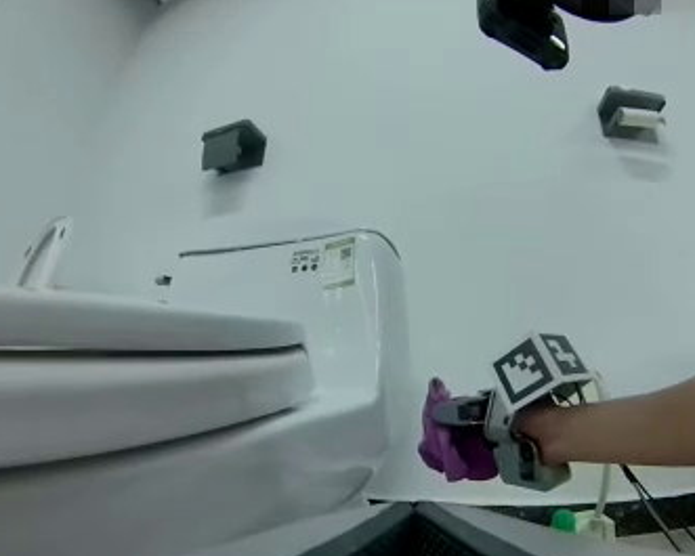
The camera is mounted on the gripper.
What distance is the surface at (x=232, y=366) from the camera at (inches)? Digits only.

6.1

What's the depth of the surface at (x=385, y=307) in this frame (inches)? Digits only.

16.0

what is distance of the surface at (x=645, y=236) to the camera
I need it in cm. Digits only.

57.9

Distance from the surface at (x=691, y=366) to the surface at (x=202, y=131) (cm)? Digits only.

166.4

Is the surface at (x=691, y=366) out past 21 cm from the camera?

Yes.

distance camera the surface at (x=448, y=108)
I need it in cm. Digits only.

83.4

